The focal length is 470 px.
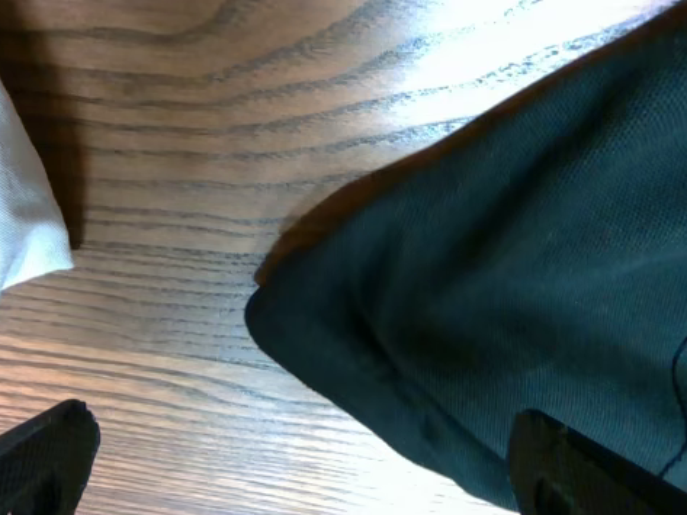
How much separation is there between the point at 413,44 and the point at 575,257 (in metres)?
0.07

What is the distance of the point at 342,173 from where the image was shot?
12.5 cm

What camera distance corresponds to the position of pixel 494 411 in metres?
0.15

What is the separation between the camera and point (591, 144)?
4.66 inches

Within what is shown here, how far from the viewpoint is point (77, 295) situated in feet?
0.47

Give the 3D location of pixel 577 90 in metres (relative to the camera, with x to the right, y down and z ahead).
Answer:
(0.055, -0.039, 0.116)

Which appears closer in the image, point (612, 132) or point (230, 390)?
point (612, 132)

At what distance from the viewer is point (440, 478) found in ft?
0.57

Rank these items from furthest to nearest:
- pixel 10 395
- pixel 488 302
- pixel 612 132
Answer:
pixel 10 395 → pixel 488 302 → pixel 612 132

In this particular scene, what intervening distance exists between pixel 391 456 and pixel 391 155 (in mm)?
108

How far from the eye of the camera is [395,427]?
0.523 feet

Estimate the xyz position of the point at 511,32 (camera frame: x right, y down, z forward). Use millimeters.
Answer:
(38, -51, 111)

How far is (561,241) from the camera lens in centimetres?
13.0

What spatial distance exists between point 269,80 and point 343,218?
4.1 cm

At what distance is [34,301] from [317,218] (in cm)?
9.6

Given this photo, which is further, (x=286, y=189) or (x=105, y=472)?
(x=105, y=472)

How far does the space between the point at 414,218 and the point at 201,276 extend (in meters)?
0.06

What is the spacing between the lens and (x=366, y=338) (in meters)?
0.15

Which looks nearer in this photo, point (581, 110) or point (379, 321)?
point (581, 110)

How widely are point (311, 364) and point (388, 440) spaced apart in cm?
4.0

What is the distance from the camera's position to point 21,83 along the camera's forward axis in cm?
11.5

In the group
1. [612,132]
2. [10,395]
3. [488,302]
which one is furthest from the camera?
[10,395]

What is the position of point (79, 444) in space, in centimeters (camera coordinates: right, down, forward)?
(-5.1, 3.6, 8.6)
